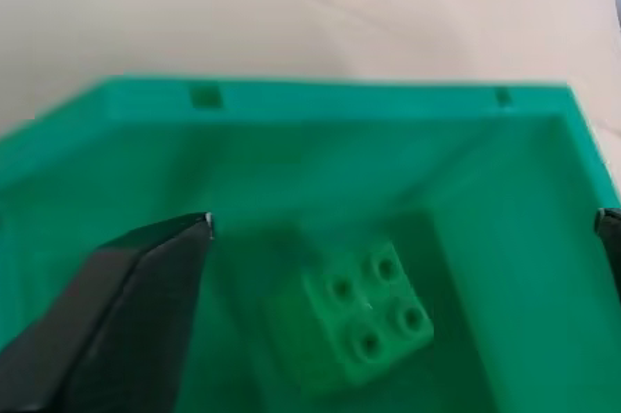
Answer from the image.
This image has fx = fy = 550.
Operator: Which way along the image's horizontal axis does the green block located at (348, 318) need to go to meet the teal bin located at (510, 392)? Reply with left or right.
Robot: right
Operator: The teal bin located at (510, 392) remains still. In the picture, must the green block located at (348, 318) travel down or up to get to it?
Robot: down
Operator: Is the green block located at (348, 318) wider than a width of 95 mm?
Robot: no
